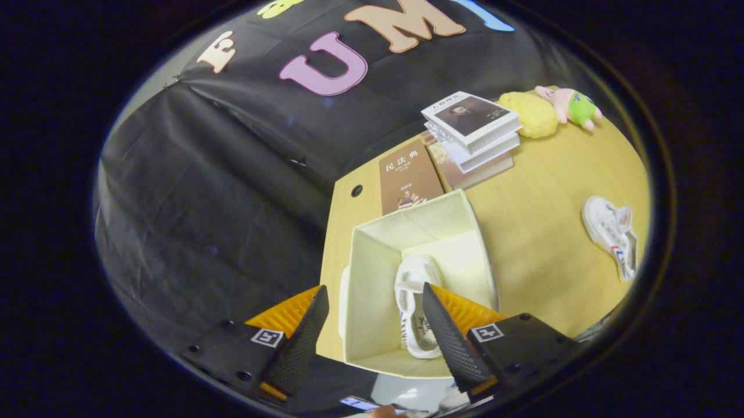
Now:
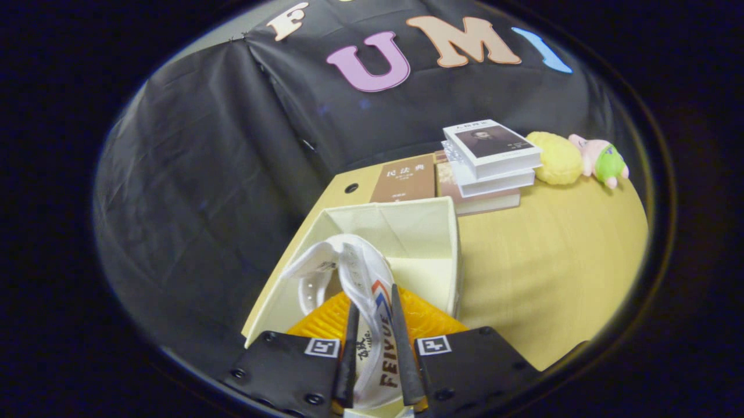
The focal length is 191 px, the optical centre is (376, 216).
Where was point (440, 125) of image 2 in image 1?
[416, 106]
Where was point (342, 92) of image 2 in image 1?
[309, 102]
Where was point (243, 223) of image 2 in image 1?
[272, 255]
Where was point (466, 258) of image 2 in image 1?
[484, 224]
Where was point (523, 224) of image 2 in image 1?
[524, 183]
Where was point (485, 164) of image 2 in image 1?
[475, 140]
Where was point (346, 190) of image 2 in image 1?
[353, 194]
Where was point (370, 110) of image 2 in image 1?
[343, 110]
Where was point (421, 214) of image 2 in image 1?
[440, 206]
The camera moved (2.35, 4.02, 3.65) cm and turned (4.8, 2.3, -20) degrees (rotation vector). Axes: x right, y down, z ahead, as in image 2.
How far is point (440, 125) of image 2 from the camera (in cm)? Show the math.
In image 1: (416, 106)
Lens distortion: too large to triangulate
Depth ≈ 65.2 cm
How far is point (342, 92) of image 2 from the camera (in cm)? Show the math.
In image 1: (309, 102)
Lens distortion: too large to triangulate
Depth ≈ 62.8 cm
